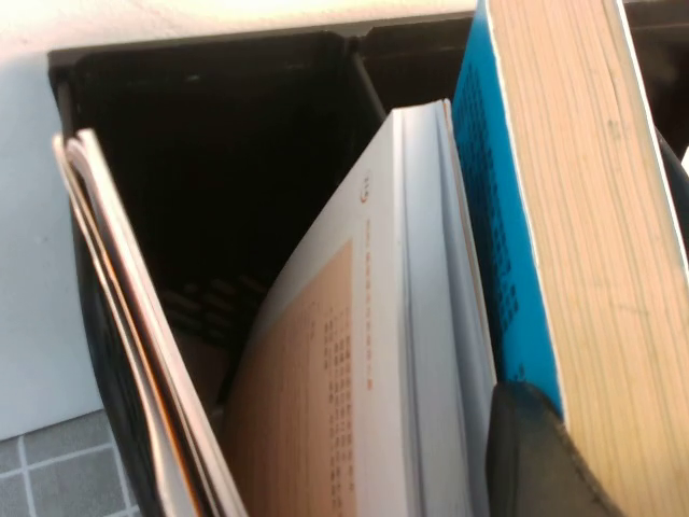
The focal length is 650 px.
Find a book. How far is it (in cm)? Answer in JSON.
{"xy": [582, 255], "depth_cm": 11.9}
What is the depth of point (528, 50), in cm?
13.5
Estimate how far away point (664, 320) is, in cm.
11.4
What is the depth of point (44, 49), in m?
0.200
